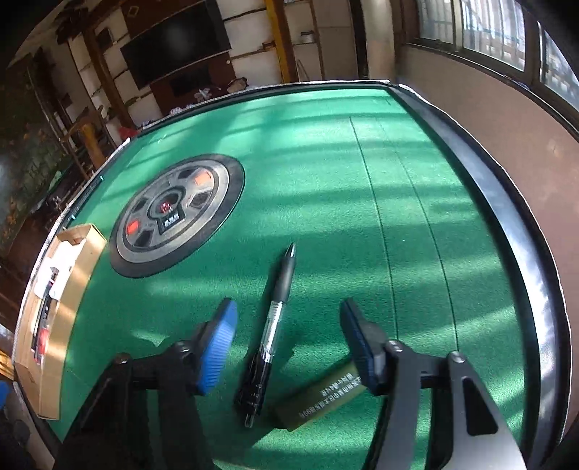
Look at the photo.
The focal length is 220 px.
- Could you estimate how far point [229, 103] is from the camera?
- 20.0 in, roughly.
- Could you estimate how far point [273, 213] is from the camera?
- 8.8 in, roughly.
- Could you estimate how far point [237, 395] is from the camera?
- 5.0 in, roughly.
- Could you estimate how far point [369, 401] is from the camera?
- 4.3 in, roughly.
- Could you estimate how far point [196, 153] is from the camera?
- 13.9 in, roughly.
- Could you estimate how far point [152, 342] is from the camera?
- 6.2 in, roughly.
